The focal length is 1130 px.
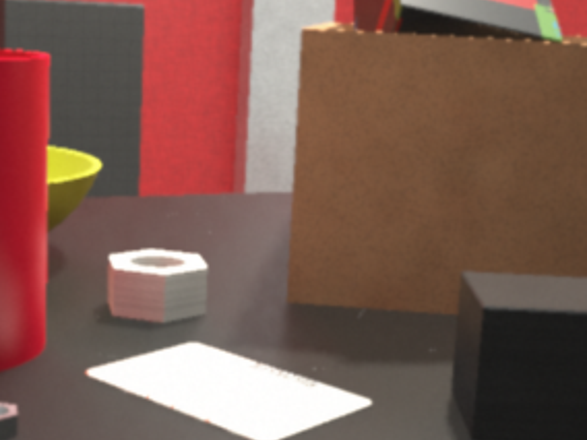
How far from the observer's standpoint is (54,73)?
1782 mm

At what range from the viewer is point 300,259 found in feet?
1.627

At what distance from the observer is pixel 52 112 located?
1.792 meters

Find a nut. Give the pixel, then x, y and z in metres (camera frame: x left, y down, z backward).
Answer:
(158,286), at (0.055, 0.027, -0.455)

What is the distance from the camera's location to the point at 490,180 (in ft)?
1.585

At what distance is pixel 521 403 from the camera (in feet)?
1.132
